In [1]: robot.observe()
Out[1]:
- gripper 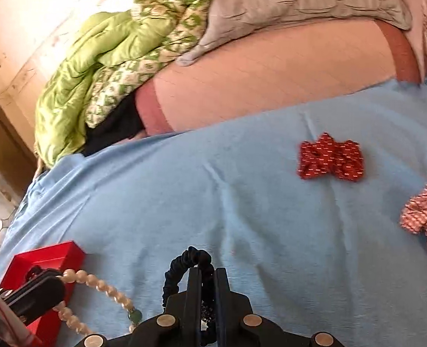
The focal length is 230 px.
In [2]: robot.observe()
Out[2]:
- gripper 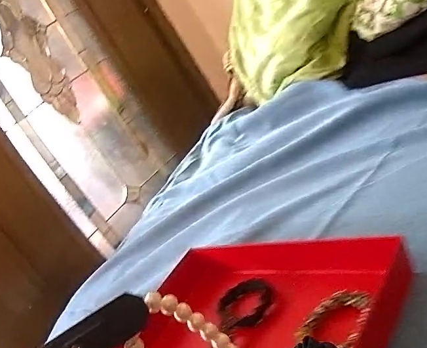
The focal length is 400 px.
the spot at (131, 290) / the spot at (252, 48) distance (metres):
0.515
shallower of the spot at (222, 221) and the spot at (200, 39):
spot at (222, 221)
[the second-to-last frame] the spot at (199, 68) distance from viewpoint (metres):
0.551
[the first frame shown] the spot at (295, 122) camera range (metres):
0.430
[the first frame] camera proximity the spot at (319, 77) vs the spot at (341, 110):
spot at (341, 110)
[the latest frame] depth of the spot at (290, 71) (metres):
0.712
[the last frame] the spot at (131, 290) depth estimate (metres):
0.500
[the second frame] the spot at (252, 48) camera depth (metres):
0.781
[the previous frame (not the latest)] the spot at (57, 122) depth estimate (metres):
0.646
